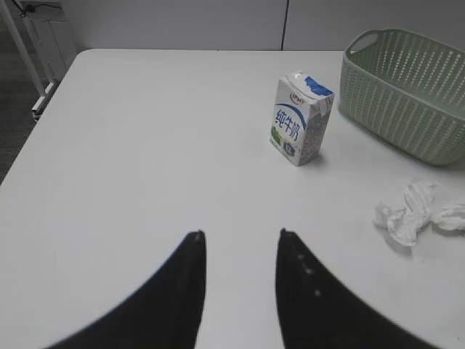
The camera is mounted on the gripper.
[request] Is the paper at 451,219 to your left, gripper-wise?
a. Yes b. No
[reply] b
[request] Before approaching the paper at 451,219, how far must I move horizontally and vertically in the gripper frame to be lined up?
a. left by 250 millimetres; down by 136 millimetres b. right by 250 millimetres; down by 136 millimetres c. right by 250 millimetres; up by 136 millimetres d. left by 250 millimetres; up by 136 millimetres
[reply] b
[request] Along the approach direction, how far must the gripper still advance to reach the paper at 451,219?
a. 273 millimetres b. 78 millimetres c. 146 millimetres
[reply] a
